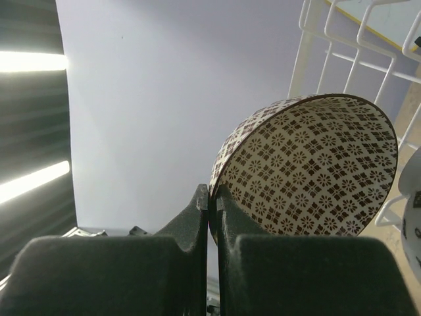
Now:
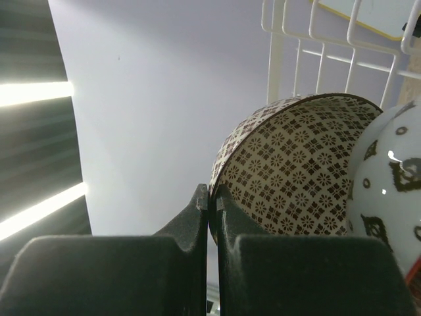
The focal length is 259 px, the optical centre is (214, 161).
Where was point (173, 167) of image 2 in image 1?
[170, 153]
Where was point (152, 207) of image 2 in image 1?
[144, 191]
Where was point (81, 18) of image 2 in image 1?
out of view
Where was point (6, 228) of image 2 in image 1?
out of view
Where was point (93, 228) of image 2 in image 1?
[79, 207]
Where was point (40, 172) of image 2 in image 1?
[26, 145]
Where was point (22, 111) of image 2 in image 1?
[13, 79]
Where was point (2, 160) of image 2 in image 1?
out of view
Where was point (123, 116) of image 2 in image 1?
[125, 96]
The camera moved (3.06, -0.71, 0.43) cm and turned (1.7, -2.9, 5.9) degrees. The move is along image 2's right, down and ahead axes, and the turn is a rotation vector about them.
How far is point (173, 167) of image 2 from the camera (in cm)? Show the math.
In image 1: (170, 153)
Lens distortion: small
With the camera's turn undone = (170, 153) rotated by (-1.7, 2.9, -5.9) degrees = (183, 165)
Disparity in x = 183 − 173 = 10 px
Pixels from centre = 183 − 214 = -31 px
Depth = (focal length × move right − pixels from centre × move ahead) ÷ disparity = (259 × 3.06 − (-31) × 0.43) ÷ 10 = (792.54 − (-13.33)) ÷ 10 = 805.87 ÷ 10 = 80.6 cm
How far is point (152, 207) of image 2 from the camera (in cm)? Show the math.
In image 1: (144, 191)
Lens distortion: small
With the camera's turn undone = (144, 191) rotated by (-1.7, 2.9, -5.9) degrees = (161, 205)
Disparity in x = 161 − 152 = 9 px, too small to triangulate
Estimated depth ≈ 90.7 cm
